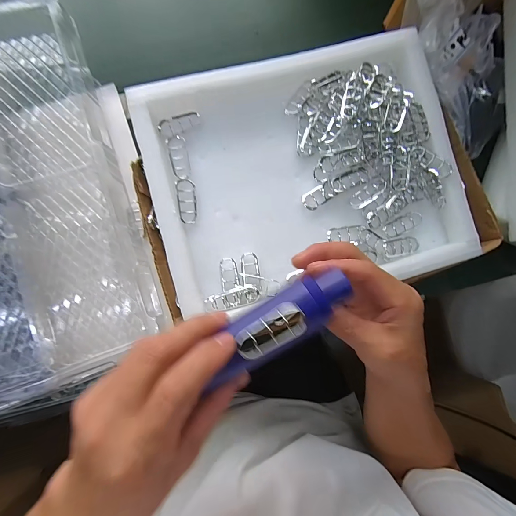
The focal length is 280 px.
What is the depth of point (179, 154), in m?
0.319
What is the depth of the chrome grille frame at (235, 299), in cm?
30.3
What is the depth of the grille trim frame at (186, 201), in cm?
31.7
